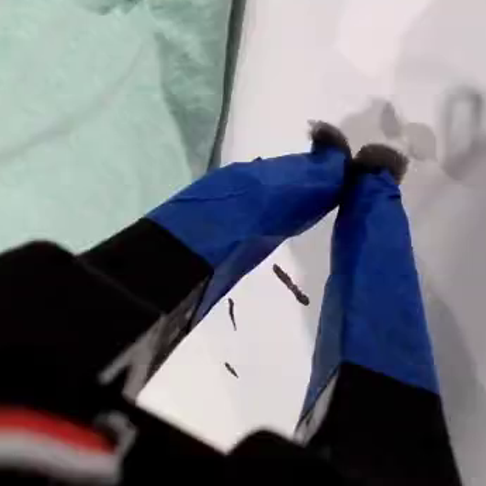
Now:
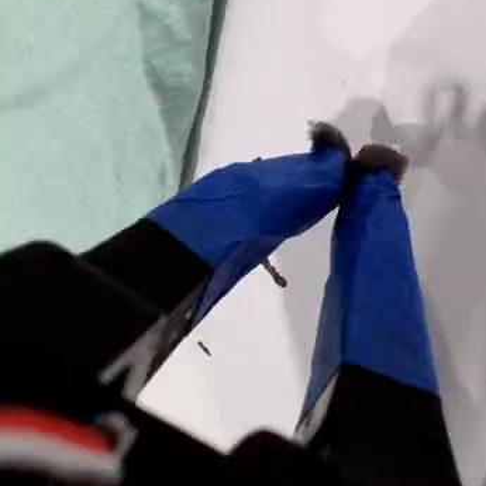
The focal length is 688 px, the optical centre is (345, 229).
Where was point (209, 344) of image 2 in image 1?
[236, 366]
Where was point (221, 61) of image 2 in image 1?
[239, 85]
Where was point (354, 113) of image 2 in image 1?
[368, 129]
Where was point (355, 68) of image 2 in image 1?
[368, 84]
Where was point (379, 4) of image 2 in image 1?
[388, 21]
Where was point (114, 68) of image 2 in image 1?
[138, 98]
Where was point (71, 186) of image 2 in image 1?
[100, 215]
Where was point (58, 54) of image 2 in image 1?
[85, 87]
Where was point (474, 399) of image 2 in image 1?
out of view
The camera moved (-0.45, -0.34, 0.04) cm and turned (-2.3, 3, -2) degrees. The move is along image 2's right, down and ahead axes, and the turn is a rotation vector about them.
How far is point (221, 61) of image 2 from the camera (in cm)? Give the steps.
Match in image 1: (239, 85)
Lens distortion: small
Corrected for the turn = (239, 85) rotated by (2.3, -3, 2) degrees = (206, 50)
Parallax in x = 206 - 221 = -15 px
Pixels from centre = 206 - 345 = -139 px
Depth = (focal length * move right - pixels from centre * move ahead) / parallax = (688 * (-0.45) - (-139) * 0.04) / (-15) = (-309.6 - (-5.56)) / (-15) = -304.04 / (-15) = 20.3 cm
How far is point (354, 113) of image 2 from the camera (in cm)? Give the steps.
Match in image 1: (368, 129)
Lens distortion: small
Corrected for the turn = (368, 129) rotated by (2.3, -3, 2) degrees = (336, 101)
Parallax in x = 336 - 354 = -18 px
Pixels from centre = 336 - 345 = -9 px
Depth = (focal length * move right - pixels from centre * move ahead) / parallax = (688 * (-0.45) - (-9) * 0.04) / (-18) = (-309.6 - (-0.36)) / (-18) = -309.24 / (-18) = 17.2 cm
